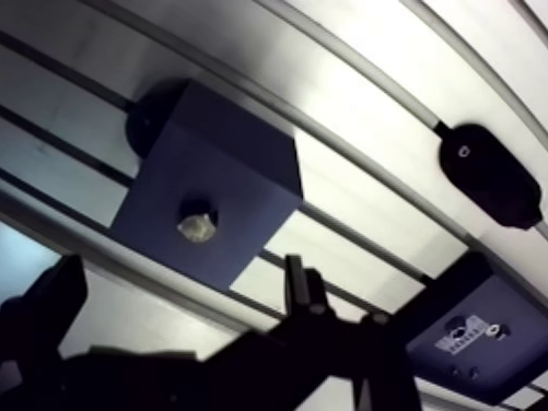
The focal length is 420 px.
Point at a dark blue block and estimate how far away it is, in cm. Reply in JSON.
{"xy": [221, 157], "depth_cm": 19.0}
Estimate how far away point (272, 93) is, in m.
0.242
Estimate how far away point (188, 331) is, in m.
0.350
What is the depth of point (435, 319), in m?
0.309
